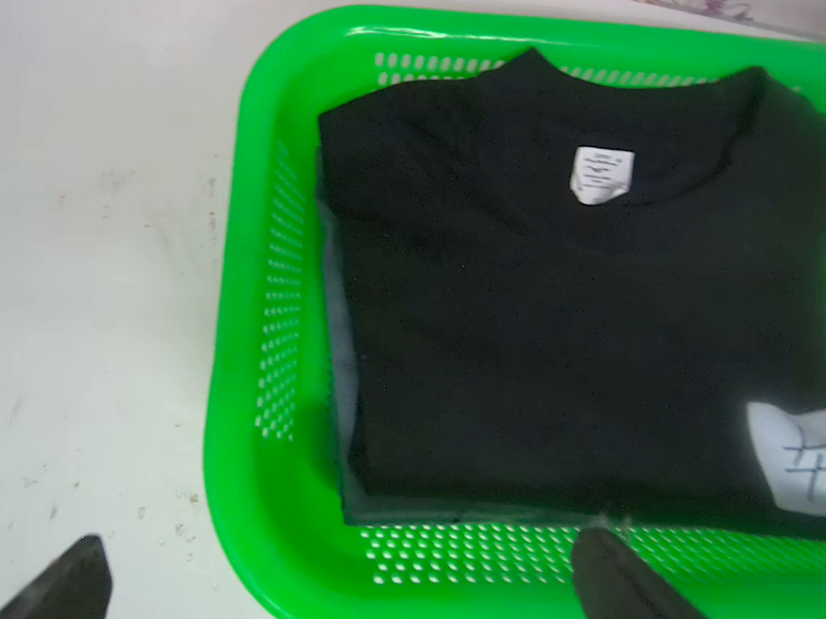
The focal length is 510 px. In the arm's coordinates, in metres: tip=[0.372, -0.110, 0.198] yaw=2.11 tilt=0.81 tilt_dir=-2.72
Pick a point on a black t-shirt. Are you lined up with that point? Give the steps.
Black t-shirt: at (595, 339)
Where the gripper would land if lowered straight down: (309, 493)
Offset right in the picture ≈ 0.148 m
Offset up in the picture ≈ 0.071 m
Picture right, in the arm's axes = (cos(yaw), sin(yaw)) = (cos(2.11), sin(2.11)) = (-0.513, 0.858)
Picture up, in the arm's axes = (-sin(yaw), cos(yaw)) = (-0.858, -0.513)
Move = offset right × picture right + offset up × picture up = 0.148 × (-0.513, 0.858) + 0.071 × (-0.858, -0.513) = (-0.137, 0.091) m
Target = tip + move = (0.372, -0.110) + (-0.137, 0.091) = (0.235, -0.019) m
Length of the move = √((-0.137)² + 0.091²) = 0.164 m
Lined up (within 0.02 m)? 0.164 ≥ 0.02, so no
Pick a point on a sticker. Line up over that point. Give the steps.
Sticker: at (600, 179)
Where the gripper would land if lowered straight down: (309, 493)
Offset right in the picture ≈ 0.160 m
Offset up in the picture ≈ 0.156 m
Picture right, in the arm's axes = (cos(yaw), sin(yaw)) = (cos(2.11), sin(2.11)) = (-0.513, 0.858)
Picture up, in the arm's axes = (-sin(yaw), cos(yaw)) = (-0.858, -0.513)
Move = offset right × picture right + offset up × picture up = 0.160 × (-0.513, 0.858) + 0.156 × (-0.858, -0.513) = (-0.216, 0.057) m
Target = tip + move = (0.372, -0.110) + (-0.216, 0.057) = (0.156, -0.053) m
Length of the move = √((-0.216)² + 0.057²) = 0.223 m
Lined up before moving (within 0.02 m)? 0.223 ≥ 0.02, so no
